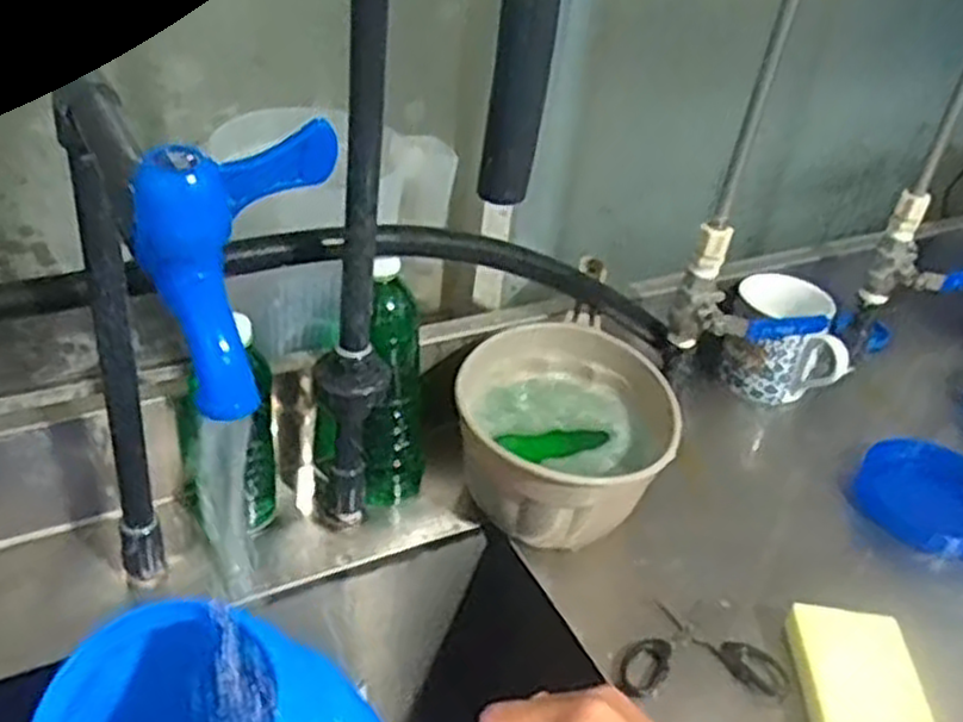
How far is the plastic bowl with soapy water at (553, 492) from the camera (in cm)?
73.1
